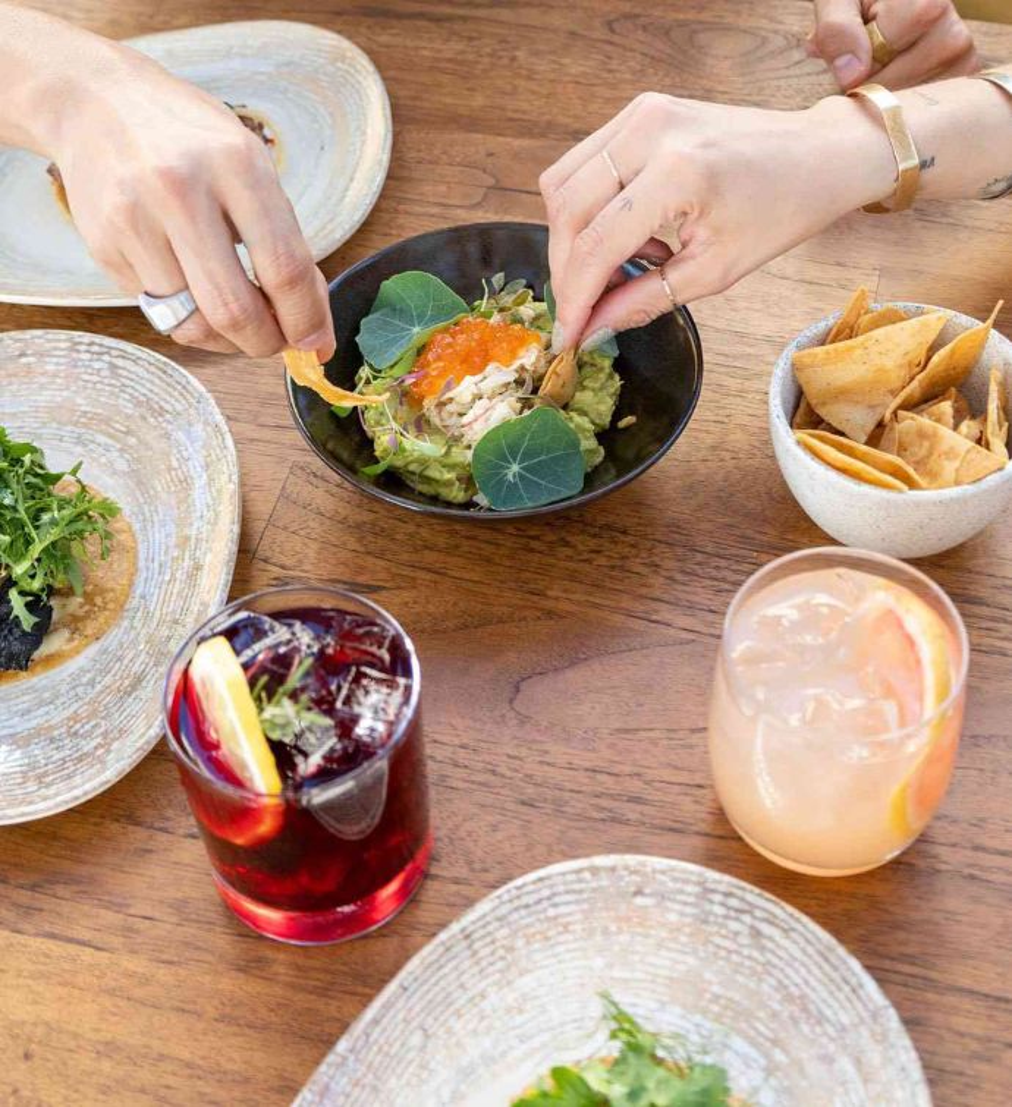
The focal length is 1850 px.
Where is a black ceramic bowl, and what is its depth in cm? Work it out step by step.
Pixel: (464, 270)
Endpoints: (288, 381), (698, 387)
Size in the image = √((698 − 288)² + (387 − 381)²) = 410 px
Physical size ≈ 18.5 cm
Distance from the camera = focal length × physical size / size in the image = 1850 × 18.5 / 410 = 83.5 cm
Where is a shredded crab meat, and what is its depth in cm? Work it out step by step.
Pixel: (487, 398)
Endpoints: (439, 427), (546, 359)
Size in the image = √((546 − 439)² + (427 − 359)²) = 127 px
Physical size ≈ 5.6 cm
Distance from the camera = focal length × physical size / size in the image = 1850 × 5.6 / 127 = 81.6 cm
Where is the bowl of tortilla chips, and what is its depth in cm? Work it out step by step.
Pixel: (896, 424)
Endpoints: (855, 292), (937, 550)
Size in the image = √((937 − 855)² + (550 − 292)²) = 271 px
Physical size ≈ 11.0 cm
Distance from the camera = focal length × physical size / size in the image = 1850 × 11.0 / 271 = 75.1 cm
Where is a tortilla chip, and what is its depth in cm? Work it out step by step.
Pixel: (866, 373)
Endpoints: (813, 406), (946, 317)
Size in the image = √((946 − 813)² + (406 − 317)²) = 160 px
Physical size ≈ 6.5 cm
Distance from the camera = focal length × physical size / size in the image = 1850 × 6.5 / 160 = 75.2 cm
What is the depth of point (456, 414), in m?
0.828
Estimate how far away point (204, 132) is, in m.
0.744
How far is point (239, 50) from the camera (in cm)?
102.4
